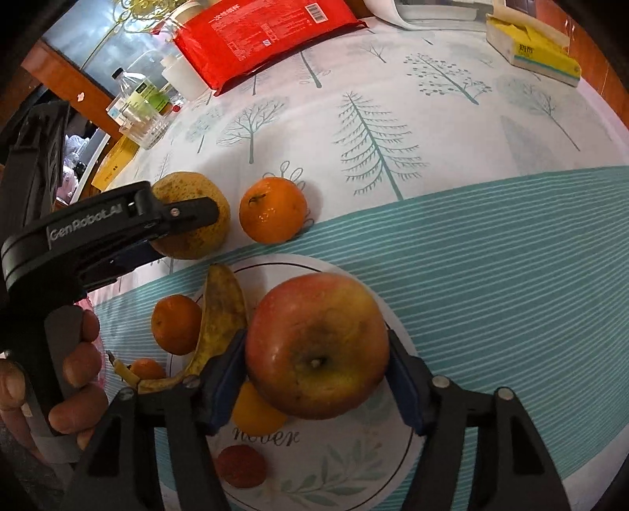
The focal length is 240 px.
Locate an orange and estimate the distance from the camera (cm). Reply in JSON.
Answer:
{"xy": [273, 214], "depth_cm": 13.7}

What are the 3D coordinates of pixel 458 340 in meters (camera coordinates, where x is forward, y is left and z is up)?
(0.109, -0.077, -0.038)

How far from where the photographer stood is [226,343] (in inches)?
5.04

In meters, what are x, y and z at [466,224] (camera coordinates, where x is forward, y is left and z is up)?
(0.124, -0.093, 0.028)

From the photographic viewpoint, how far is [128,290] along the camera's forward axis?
0.748 ft

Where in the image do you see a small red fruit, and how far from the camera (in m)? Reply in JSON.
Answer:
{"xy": [240, 465], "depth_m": 0.104}

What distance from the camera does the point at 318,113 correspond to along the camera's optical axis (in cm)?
19.8

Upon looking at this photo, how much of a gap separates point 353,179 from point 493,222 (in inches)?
3.98

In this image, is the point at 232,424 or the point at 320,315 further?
the point at 232,424

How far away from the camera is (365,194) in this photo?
15.4 cm

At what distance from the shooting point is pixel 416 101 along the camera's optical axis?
16.4 cm

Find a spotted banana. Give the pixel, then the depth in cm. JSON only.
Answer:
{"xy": [218, 314], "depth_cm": 13.2}

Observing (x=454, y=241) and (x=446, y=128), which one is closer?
(x=454, y=241)

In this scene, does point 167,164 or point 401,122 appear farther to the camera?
point 167,164

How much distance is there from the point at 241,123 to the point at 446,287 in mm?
276

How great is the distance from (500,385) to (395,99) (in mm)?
239

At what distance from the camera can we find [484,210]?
0.122 metres

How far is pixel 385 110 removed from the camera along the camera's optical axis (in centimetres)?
17.2

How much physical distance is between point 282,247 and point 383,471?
15.9cm

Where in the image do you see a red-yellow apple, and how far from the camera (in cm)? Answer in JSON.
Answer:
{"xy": [316, 346], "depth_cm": 8.3}

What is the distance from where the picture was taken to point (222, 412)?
71 mm

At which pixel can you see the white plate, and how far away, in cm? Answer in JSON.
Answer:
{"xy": [354, 463], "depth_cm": 10.6}
